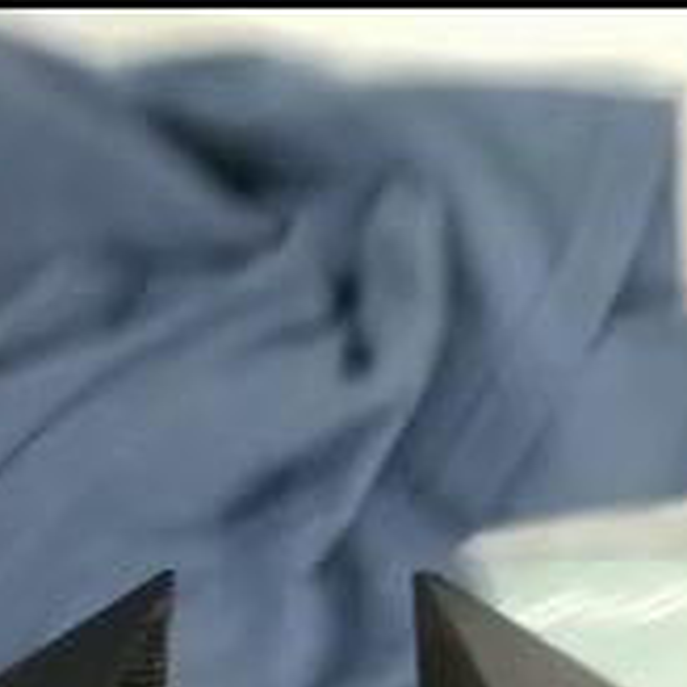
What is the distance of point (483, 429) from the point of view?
13.39 inches

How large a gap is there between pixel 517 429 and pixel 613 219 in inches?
3.15

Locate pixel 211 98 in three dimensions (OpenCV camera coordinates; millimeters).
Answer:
(-47, -87, 347)

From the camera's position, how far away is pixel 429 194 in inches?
13.56

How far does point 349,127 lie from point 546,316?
9.6cm

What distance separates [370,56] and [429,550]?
175 millimetres

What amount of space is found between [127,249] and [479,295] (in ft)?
0.416

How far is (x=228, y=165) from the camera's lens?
34.9 centimetres

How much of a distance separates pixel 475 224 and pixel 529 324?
1.58 inches

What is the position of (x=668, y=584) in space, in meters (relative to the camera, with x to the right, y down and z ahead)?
(0.112, 0.083, 0.333)

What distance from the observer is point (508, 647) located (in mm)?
153

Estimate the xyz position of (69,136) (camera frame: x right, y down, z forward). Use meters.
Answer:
(-0.098, -0.074, 0.344)

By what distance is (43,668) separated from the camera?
0.453 ft

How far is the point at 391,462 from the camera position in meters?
0.337

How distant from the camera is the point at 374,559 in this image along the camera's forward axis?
1.090 feet

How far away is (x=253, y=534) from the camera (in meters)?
0.334

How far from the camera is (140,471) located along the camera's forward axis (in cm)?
33.2

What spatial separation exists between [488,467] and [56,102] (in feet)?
0.659
